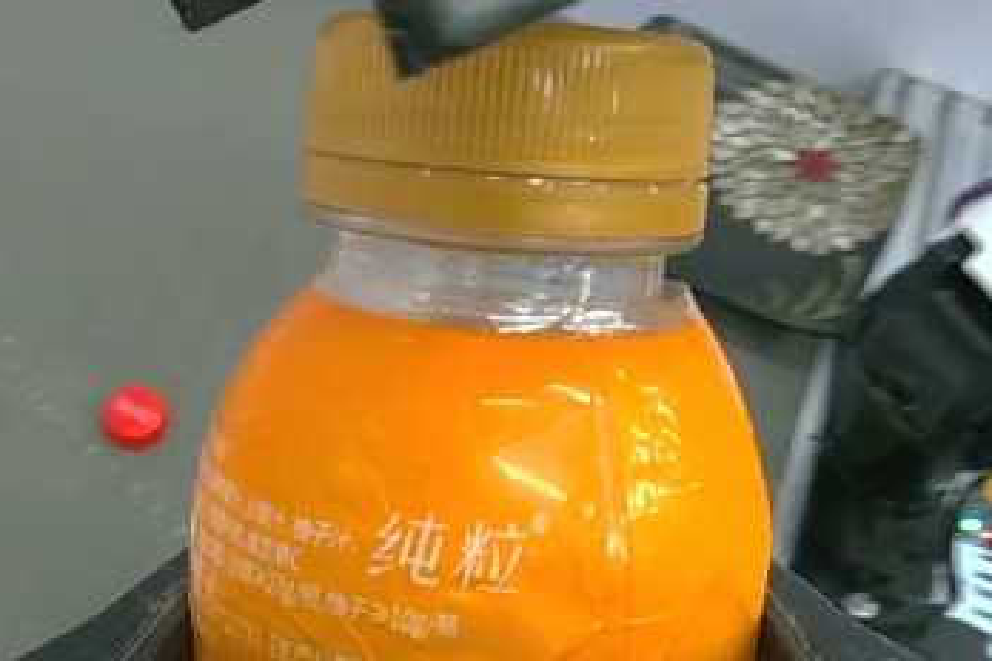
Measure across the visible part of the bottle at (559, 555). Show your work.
True span ~ 5.5 cm
Edge pixels: (195, 555), (768, 555)
Span in the image = 768 - 195 = 573 px
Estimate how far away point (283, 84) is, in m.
0.67
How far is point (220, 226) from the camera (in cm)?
60.4
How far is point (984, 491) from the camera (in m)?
0.58
